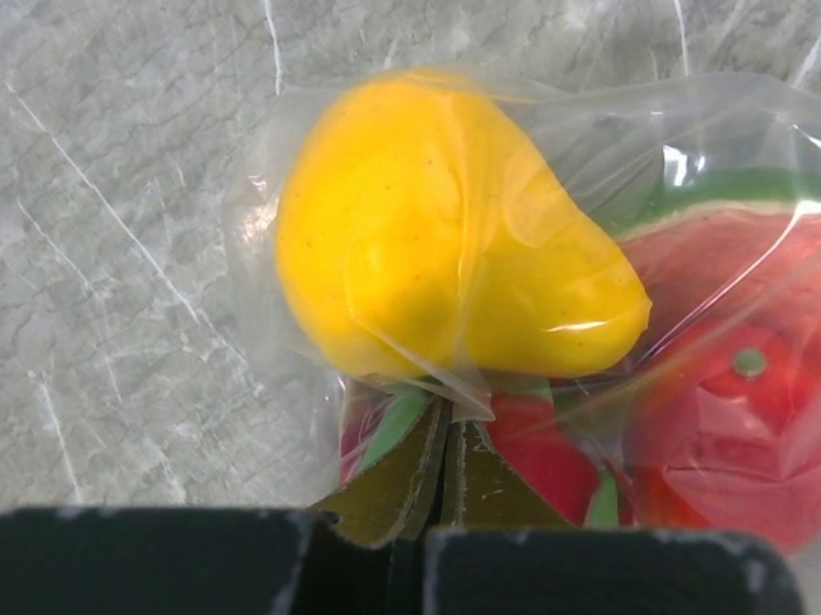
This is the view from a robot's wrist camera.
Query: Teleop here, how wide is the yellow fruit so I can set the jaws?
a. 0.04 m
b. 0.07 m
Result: b
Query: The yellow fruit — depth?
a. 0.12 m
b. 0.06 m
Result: a
